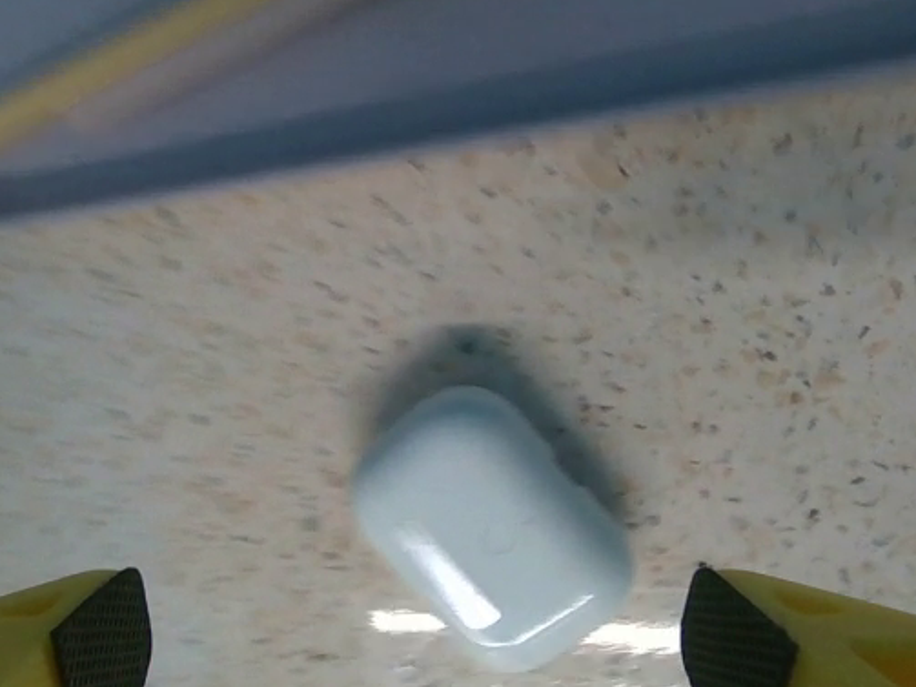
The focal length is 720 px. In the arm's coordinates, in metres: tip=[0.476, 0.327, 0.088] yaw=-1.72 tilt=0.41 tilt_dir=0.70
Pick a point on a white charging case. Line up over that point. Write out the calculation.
White charging case: at (512, 551)
Spot straight below the gripper: (494, 466)
Gap right in the picture ≈ 0.004 m
Gap up in the picture ≈ -0.017 m
Picture right, in the arm's axes = (cos(yaw), sin(yaw)) = (cos(-1.72), sin(-1.72)) = (-0.149, -0.989)
Picture up, in the arm's axes = (-sin(yaw), cos(yaw)) = (0.989, -0.149)
Move = gap right * picture right + gap up * picture up = 0.004 * (-0.149, -0.989) + (-0.017) * (0.989, -0.149) = (-0.017, -0.001) m
Goal = tip + move = (0.476, 0.327) + (-0.017, -0.001) = (0.459, 0.326) m
Distance to move = sqrt((-0.017)^2 + (-0.001)^2) = 0.017 m
Lined up already (within 0.02 m)? 0.017 < 0.02, so yes
